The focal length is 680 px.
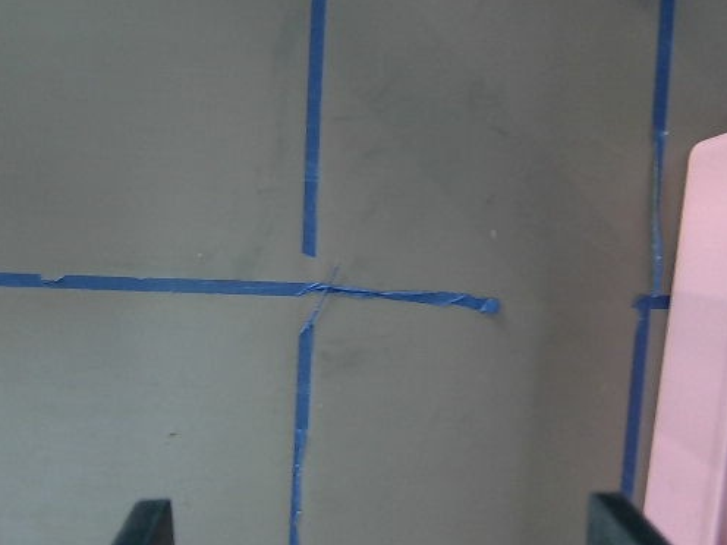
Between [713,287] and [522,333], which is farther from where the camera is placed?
[522,333]

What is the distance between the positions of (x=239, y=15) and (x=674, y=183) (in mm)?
318

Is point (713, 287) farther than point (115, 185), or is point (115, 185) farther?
point (115, 185)

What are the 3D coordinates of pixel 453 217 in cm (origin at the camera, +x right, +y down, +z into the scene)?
(6.2, -3.8, 47.4)

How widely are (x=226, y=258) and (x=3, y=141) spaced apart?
0.572 feet

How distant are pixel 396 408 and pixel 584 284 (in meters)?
0.156

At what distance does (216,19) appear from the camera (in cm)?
45.6

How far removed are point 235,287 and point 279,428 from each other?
4.14 inches

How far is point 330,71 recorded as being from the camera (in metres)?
0.462

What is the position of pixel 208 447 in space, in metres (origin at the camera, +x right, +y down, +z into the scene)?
(-0.110, 0.125, 0.481)

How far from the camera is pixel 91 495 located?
481 mm

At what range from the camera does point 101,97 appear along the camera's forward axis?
18.01 inches

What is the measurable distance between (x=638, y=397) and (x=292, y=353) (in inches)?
9.65

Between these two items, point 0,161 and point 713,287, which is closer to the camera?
point 713,287

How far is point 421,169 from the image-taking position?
47.0 centimetres

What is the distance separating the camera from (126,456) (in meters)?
0.480

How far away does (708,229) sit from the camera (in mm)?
436

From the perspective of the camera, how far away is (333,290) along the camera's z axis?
1.561 feet

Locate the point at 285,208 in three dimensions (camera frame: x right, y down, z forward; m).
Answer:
(-0.054, -0.044, 0.469)

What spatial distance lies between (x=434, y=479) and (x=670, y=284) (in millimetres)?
214

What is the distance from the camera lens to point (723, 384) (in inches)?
15.90
